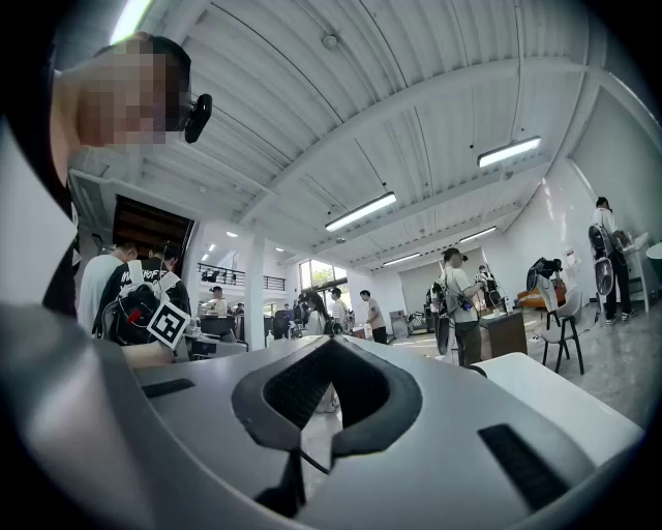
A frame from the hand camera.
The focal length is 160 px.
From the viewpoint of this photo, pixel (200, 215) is 191.0 cm away.
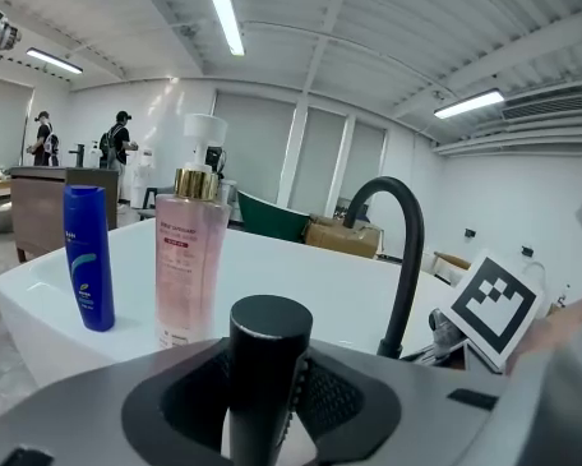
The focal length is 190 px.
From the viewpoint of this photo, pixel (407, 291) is 22.9 cm away.
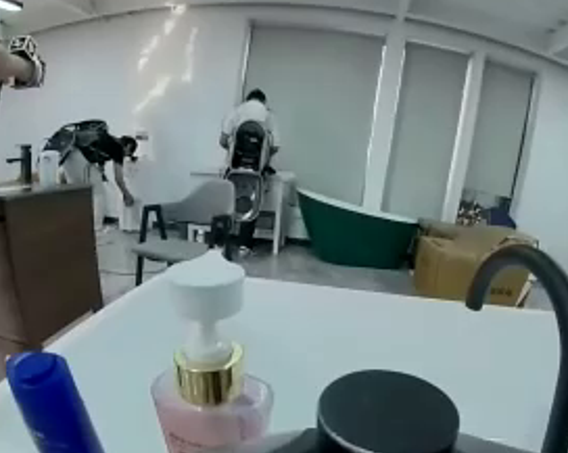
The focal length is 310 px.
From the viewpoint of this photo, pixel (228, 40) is 348.0 cm away.
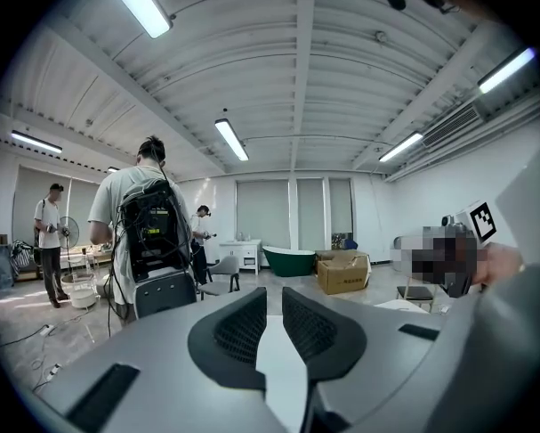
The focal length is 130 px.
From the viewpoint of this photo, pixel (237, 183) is 388.4 cm away.
